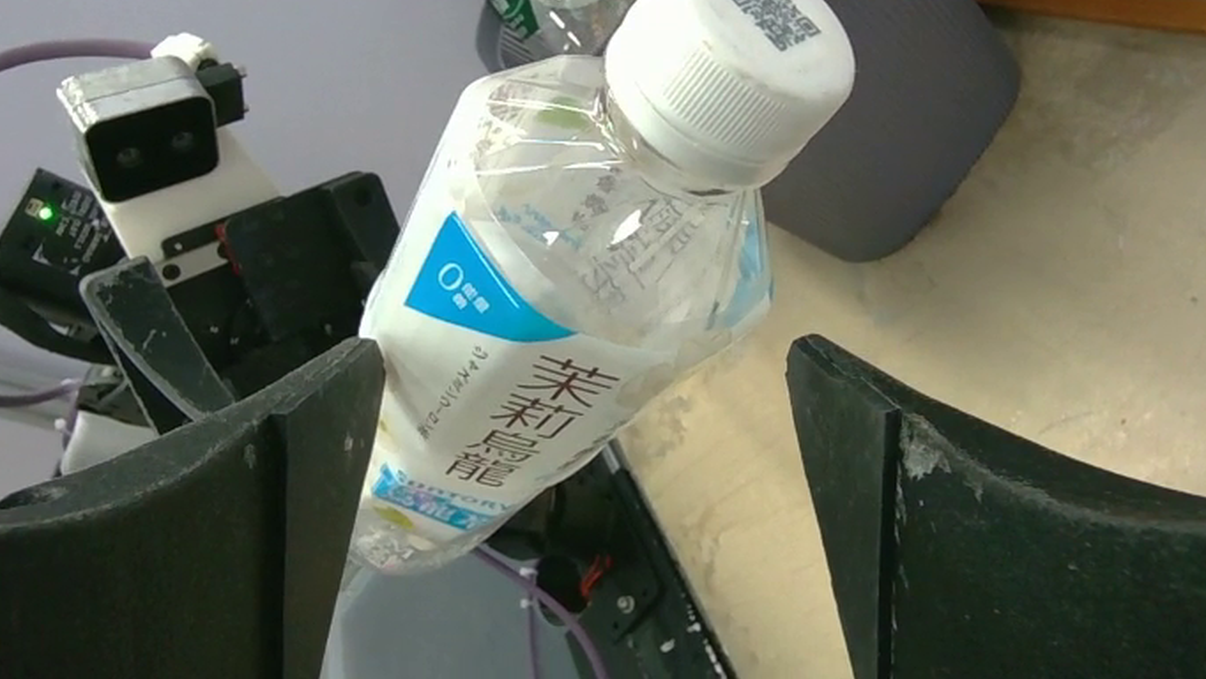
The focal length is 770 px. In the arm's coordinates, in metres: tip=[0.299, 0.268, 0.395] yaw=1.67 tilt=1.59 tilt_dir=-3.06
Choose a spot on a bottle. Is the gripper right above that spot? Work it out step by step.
Bottle: at (575, 278)
Where the gripper would land: (584, 347)
Error right in the picture ≈ 0.031 m
Error up in the picture ≈ -0.016 m, after correcting for the viewing angle (in raw pixels, the point is above the landing spot)
Picture right, in the arm's axes = (cos(yaw), sin(yaw)) = (cos(1.67), sin(1.67)) = (-0.099, 0.995)
Picture up, in the arm's axes = (-sin(yaw), cos(yaw)) = (-0.995, -0.099)
Move = error right × picture right + error up × picture up = 0.031 × (-0.099, 0.995) + (-0.016) × (-0.995, -0.099) = (0.013, 0.032) m
New position = tip + move = (0.299, 0.268) + (0.013, 0.032) = (0.312, 0.300) m
Length of the move = √(0.013² + 0.032²) = 0.035 m
Lined up (within 0.02 m)? 0.035 ≥ 0.02, so no
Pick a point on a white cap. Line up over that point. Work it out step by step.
White cap: at (725, 53)
Where the gripper would land: (584, 347)
Error right in the picture ≈ 0.066 m
Error up in the picture ≈ -0.009 m, after correcting for the viewing angle (in raw pixels, the point is above the landing spot)
Picture right, in the arm's axes = (cos(yaw), sin(yaw)) = (cos(1.67), sin(1.67)) = (-0.099, 0.995)
Picture up, in the arm's axes = (-sin(yaw), cos(yaw)) = (-0.995, -0.099)
Move = error right × picture right + error up × picture up = 0.066 × (-0.099, 0.995) + (-0.009) × (-0.995, -0.099) = (0.002, 0.067) m
New position = tip + move = (0.299, 0.268) + (0.002, 0.067) = (0.301, 0.335) m
Length of the move = √(0.002² + 0.067²) = 0.067 m
Already lined up (within 0.02 m)? 0.067 ≥ 0.02, so no
